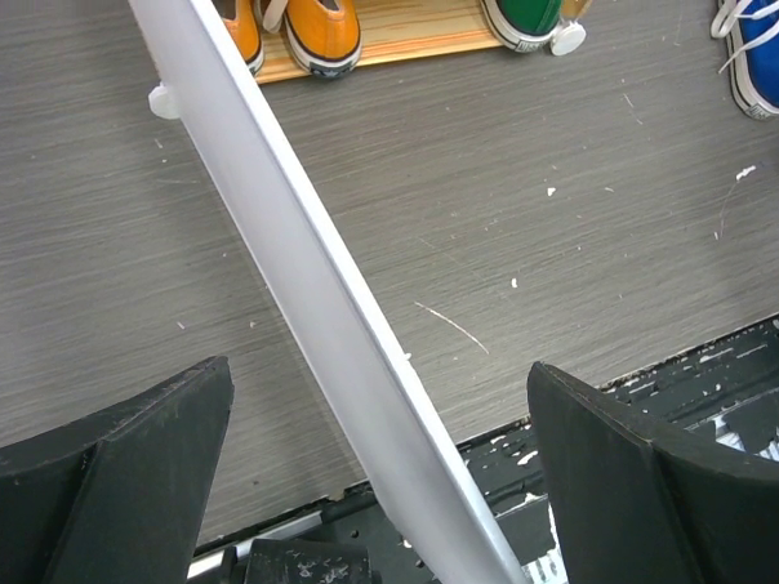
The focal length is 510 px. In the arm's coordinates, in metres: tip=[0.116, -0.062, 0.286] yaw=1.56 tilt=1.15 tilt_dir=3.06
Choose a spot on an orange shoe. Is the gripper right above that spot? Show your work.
Orange shoe: at (324, 26)
Where the gripper would land: (325, 418)
Error right in the image ≈ -0.019 m
Error up in the image ≈ 0.314 m
Image right, in the arm's axes = (cos(yaw), sin(yaw)) = (cos(1.56), sin(1.56)) = (0.011, 1.000)
Image up, in the arm's axes = (-sin(yaw), cos(yaw)) = (-1.000, 0.011)
Move = error right × image right + error up × image up = -0.019 × (0.011, 1.000) + 0.314 × (-1.000, 0.011) = (-0.314, -0.016) m
New position = tip + move = (0.116, -0.062) + (-0.314, -0.016) = (-0.198, -0.078) m
Distance to move = √((-0.314)² + (-0.016)²) = 0.314 m
Lined up (within 0.02 m)? 0.314 ≥ 0.02, so no
